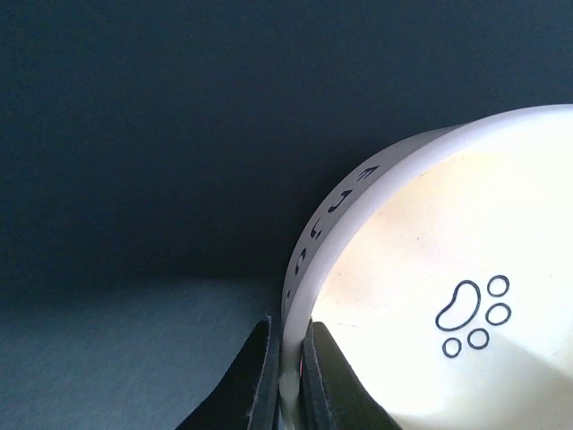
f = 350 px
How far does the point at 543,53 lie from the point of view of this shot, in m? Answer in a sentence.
The depth of the point at 543,53 is 0.150 m.
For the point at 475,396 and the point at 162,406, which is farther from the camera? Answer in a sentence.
For the point at 475,396 versus the point at 162,406, the deeper object is the point at 475,396.
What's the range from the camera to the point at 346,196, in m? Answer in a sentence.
Seen from the camera, the point at 346,196 lies at a depth of 0.086 m.
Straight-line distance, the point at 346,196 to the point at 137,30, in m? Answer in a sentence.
The distance separating the point at 346,196 and the point at 137,30 is roughly 0.066 m.
